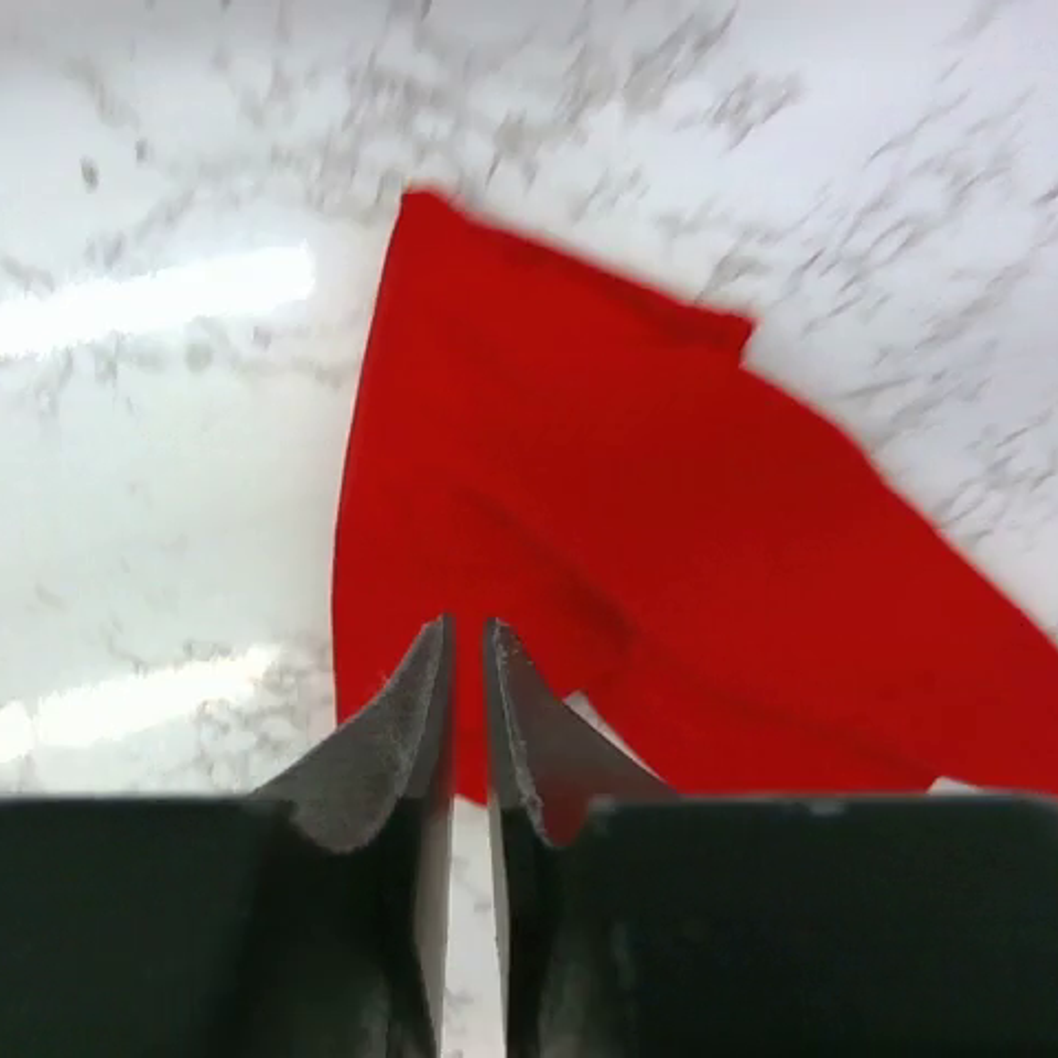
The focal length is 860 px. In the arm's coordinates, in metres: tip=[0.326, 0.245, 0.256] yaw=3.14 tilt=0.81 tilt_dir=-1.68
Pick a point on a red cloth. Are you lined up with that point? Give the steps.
Red cloth: at (574, 468)
Spot straight below the gripper: (410, 543)
Offset right in the picture: about 0.076 m
Offset up in the picture: about 0.034 m
Picture right, in the arm's axes = (cos(yaw), sin(yaw)) = (cos(3.14), sin(3.14)) = (-1.000, 0.002)
Picture up, in the arm's axes = (-sin(yaw), cos(yaw)) = (-0.002, -1.000)
Move = offset right * picture right + offset up * picture up = 0.076 * (-1.000, 0.002) + 0.034 * (-0.002, -1.000) = (-0.076, -0.034) m
New position = tip + move = (0.326, 0.245) + (-0.076, -0.034) = (0.250, 0.211) m
Length of the move = sqrt((-0.076)^2 + (-0.034)^2) = 0.083 m
Lined up (within 0.02 m)? 0.083 >= 0.02, so no
